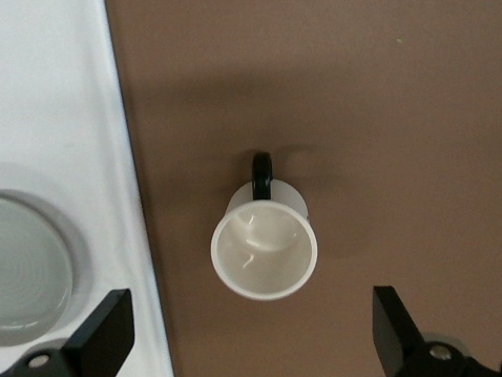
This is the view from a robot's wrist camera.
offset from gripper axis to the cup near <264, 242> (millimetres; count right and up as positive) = (-4, -79)
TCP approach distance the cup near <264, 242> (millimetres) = 281
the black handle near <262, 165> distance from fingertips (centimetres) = 25
